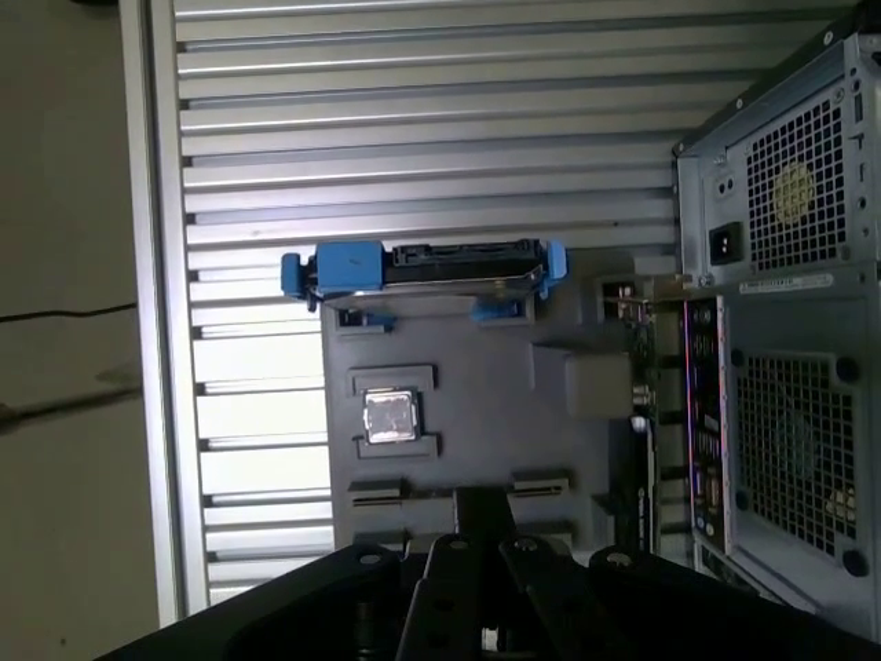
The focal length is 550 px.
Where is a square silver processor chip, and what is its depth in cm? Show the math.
Location: (390, 409)
Opposite edges: (364, 416), (417, 416)
Span in pixels = 417 − 364 = 53 px
Actual span ≈ 3.6 cm
Depth = focal length × actual span / span in pixels = 550 × 3.6 / 53 = 37.4 cm
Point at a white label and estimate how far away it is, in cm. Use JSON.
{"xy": [821, 281], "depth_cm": 23.9}
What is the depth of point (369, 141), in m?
0.378
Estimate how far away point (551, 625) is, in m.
0.082
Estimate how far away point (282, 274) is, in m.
0.215
